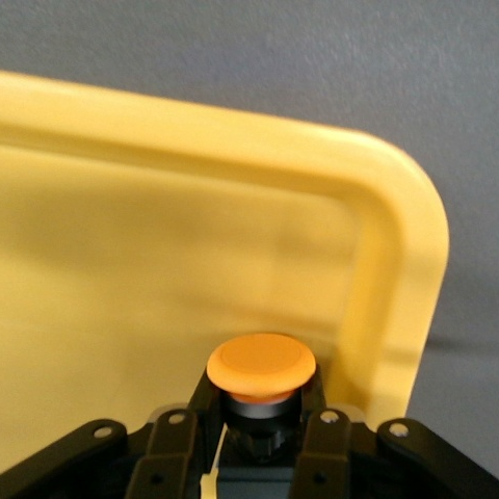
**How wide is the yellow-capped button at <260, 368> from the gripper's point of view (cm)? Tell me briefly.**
A grasp on the yellow-capped button at <260, 368> requires a jaw opening of about 3.6 cm.

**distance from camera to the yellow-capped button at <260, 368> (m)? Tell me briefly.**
The estimated depth of the yellow-capped button at <260, 368> from the camera is 0.130 m.

